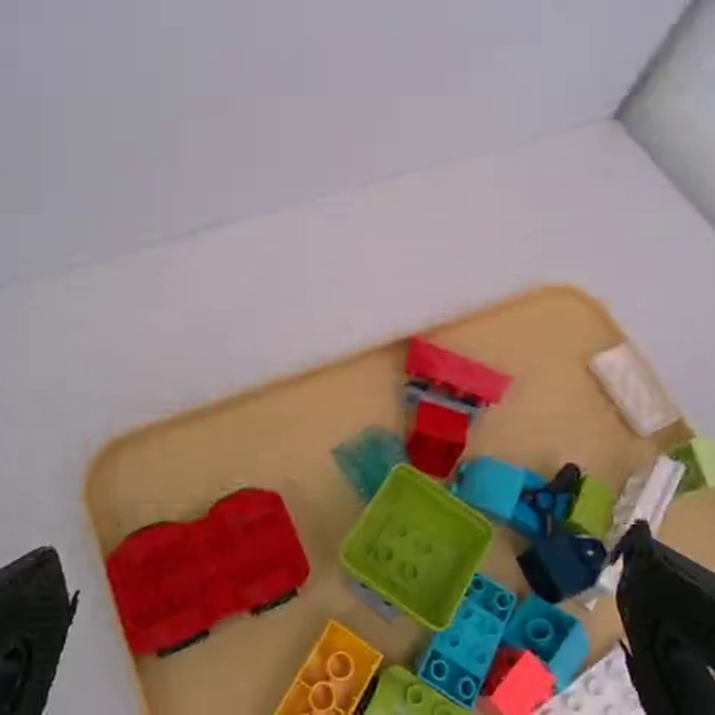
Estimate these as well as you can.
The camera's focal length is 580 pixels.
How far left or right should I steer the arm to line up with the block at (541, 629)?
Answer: 10.8 cm to the right, roughly.
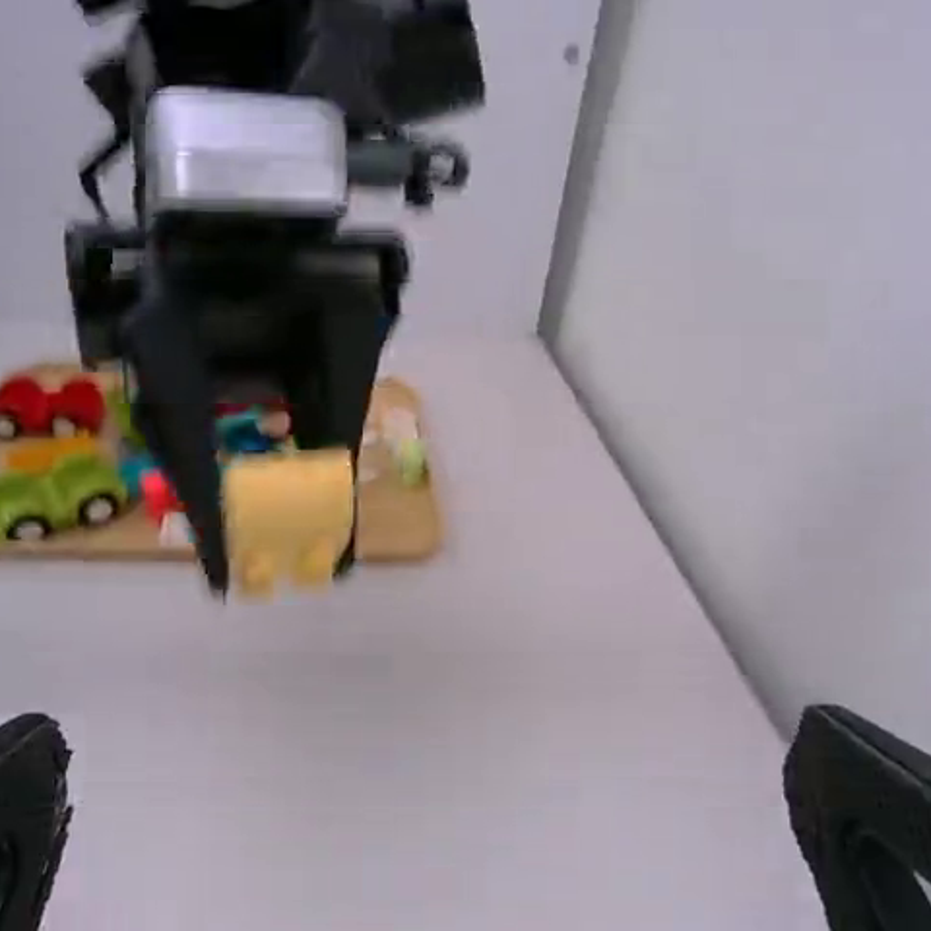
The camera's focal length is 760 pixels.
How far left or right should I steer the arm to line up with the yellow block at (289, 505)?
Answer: 3.6 cm to the left, roughly.
